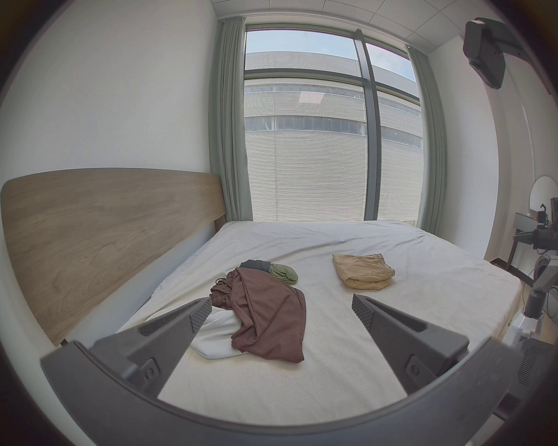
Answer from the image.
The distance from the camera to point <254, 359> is 28.1 cm.
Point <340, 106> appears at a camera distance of 134.7 cm.
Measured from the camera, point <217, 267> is 66.3 cm away.
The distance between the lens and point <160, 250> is 57.1 cm.
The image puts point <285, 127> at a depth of 140.4 cm.
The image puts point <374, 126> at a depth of 129.8 cm.
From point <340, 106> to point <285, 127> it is 69.4 cm.
